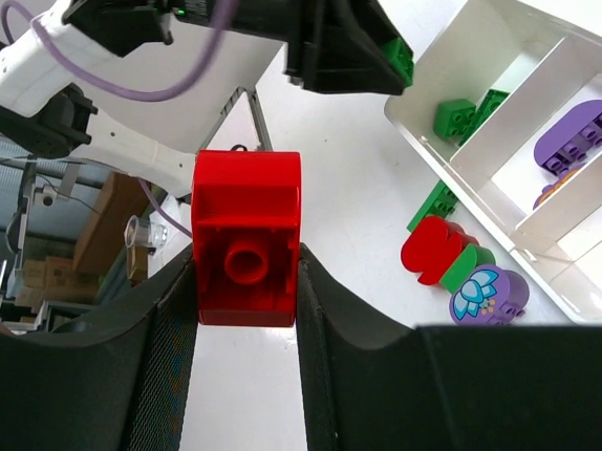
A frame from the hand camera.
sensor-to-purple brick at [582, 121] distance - 31.5 cm
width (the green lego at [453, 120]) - 3.4 cm
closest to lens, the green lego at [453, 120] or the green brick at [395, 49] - the green brick
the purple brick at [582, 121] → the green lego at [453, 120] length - 11.5 cm
